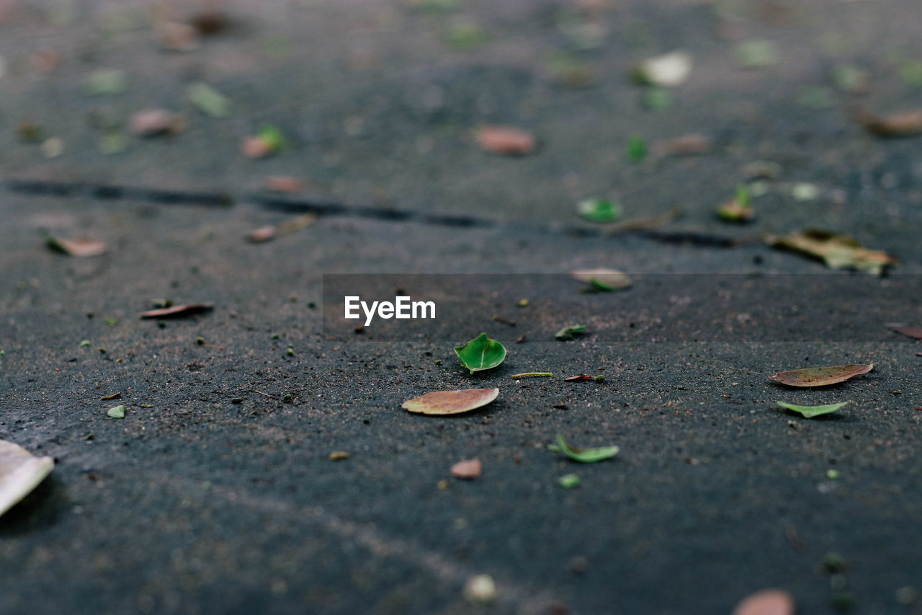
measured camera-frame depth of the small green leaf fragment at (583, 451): 29.7 cm.
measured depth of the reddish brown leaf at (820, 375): 33.4 cm.
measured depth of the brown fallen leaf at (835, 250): 42.0 cm.
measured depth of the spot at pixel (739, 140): 52.6 cm.
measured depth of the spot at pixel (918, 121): 52.9 cm.
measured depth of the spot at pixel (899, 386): 32.9 cm.
